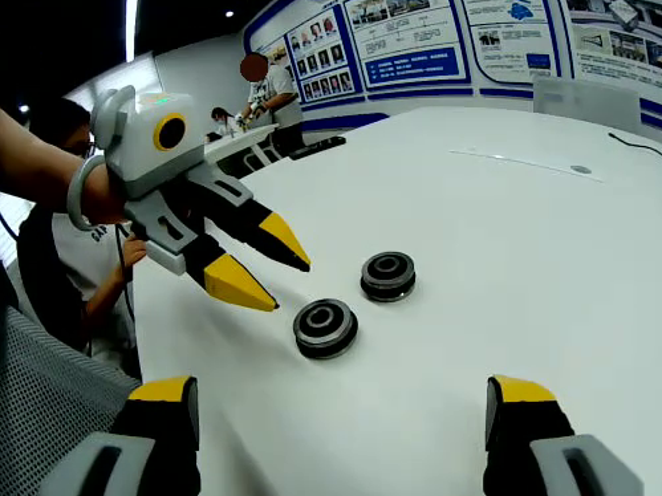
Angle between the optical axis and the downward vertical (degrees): 59 degrees
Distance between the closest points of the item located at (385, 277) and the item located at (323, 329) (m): 0.026 meters
